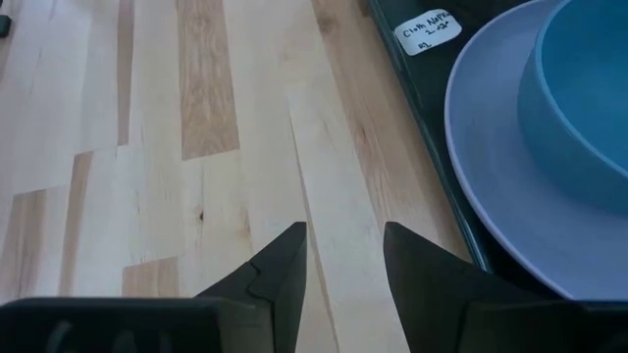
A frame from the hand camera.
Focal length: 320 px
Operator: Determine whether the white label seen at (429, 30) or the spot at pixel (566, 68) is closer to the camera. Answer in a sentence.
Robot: That's the spot at pixel (566, 68).
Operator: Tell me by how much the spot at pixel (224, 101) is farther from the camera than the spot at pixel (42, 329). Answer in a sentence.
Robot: The spot at pixel (224, 101) sits 9.4 inches further back.
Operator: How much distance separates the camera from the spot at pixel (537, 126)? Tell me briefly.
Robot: Looks like 6.8 inches.
